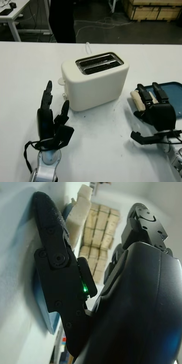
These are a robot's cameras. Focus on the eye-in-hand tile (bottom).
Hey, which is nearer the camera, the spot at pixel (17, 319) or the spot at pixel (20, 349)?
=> The spot at pixel (17, 319).
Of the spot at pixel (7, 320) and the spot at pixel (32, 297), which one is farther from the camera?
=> The spot at pixel (32, 297).
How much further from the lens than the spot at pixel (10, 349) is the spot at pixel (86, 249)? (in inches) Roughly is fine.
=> About 151 inches.
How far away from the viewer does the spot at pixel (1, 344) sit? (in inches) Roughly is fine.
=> About 4 inches.
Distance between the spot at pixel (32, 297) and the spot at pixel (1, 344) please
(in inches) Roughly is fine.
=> About 2 inches.
